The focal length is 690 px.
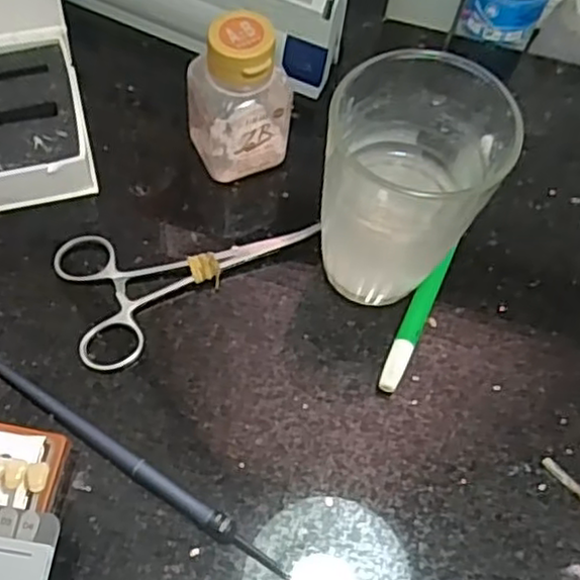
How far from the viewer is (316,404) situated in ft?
0.980

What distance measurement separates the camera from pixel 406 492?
11.17 inches

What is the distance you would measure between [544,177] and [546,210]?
0.019 metres

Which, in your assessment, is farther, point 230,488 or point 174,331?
point 174,331

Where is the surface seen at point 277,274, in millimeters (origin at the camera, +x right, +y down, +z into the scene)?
(-7, -6, 330)

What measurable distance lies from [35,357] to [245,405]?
0.096 m

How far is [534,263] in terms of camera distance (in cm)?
34.7

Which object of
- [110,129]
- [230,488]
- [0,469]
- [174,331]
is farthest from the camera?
[110,129]

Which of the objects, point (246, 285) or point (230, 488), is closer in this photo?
point (230, 488)

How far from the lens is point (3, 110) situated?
338mm

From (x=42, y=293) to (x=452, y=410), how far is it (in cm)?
19.1

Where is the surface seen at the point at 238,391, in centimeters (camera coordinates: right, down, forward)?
(-2.3, 4.5, 29.9)

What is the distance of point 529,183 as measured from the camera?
14.58 inches

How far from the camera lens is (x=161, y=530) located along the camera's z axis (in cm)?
26.5

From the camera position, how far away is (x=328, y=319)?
321 mm

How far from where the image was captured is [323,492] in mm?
280

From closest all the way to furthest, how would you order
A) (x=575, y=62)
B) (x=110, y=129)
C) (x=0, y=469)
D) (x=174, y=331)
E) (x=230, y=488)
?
(x=0, y=469), (x=230, y=488), (x=174, y=331), (x=110, y=129), (x=575, y=62)

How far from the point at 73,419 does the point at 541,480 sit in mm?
195

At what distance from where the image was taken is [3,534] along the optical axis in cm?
23.5

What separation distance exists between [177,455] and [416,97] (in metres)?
0.172

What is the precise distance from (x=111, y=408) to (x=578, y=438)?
0.648 ft

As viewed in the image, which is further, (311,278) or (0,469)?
(311,278)

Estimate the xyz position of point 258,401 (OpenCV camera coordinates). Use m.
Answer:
(-0.015, 0.049, 0.297)
